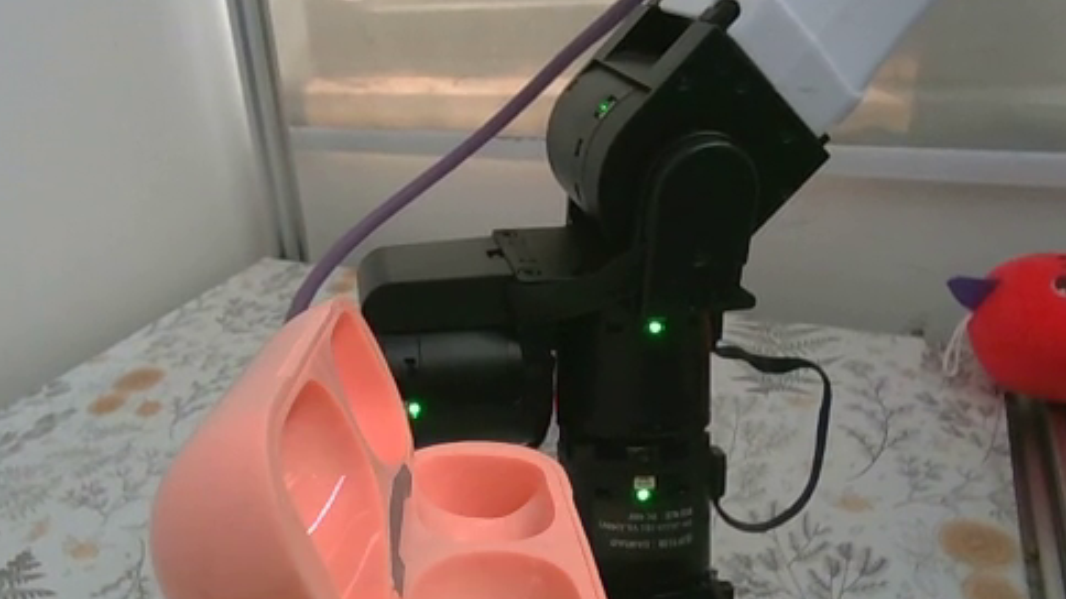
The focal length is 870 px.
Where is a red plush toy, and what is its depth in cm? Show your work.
Location: (1040, 309)
Edges: (1014, 391), (1044, 253)
Apparent size = √((1044 - 1014)² + (391 - 253)²) = 141 px
Physical size ≈ 9.4 cm
Depth = focal length · physical size / apparent size = 870 · 9.4 / 141 = 58.0 cm
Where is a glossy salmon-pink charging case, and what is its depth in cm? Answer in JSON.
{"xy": [393, 591], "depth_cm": 7.5}
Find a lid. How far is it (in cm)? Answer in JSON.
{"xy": [276, 514], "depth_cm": 6.4}
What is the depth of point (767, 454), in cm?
55.4
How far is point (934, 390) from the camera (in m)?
0.608
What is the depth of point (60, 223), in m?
0.750
